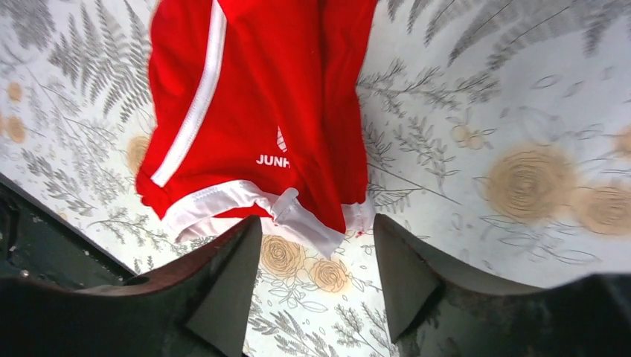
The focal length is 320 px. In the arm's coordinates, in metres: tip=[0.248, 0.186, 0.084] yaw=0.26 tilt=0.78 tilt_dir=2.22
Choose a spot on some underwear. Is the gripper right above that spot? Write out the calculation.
Underwear: pixel (257, 152)
Where the gripper would land: (348, 198)
Offset right in the picture ≈ -0.064 m
Offset up in the picture ≈ 0.026 m
Picture right, in the arm's axes = (cos(yaw), sin(yaw)) = (cos(0.26), sin(0.26)) = (0.966, 0.257)
Picture up, in the arm's axes = (-sin(yaw), cos(yaw)) = (-0.257, 0.966)
Move = offset right · picture right + offset up · picture up = -0.064 · (0.966, 0.257) + 0.026 · (-0.257, 0.966) = (-0.069, 0.009) m
New position = tip + move = (0.248, 0.186) + (-0.069, 0.009) = (0.179, 0.195) m
Distance to move = √((-0.069)² + 0.009²) = 0.070 m
Lined up (within 0.02 m)? 0.070 ≥ 0.02, so no
